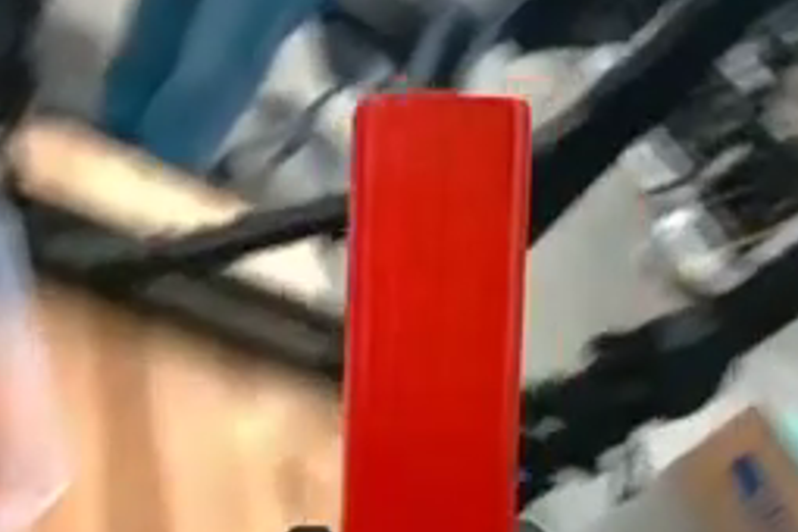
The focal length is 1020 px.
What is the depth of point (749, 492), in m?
3.25
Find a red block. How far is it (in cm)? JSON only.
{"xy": [442, 142], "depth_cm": 8.5}
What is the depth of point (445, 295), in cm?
8.5
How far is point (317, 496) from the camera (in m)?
0.67
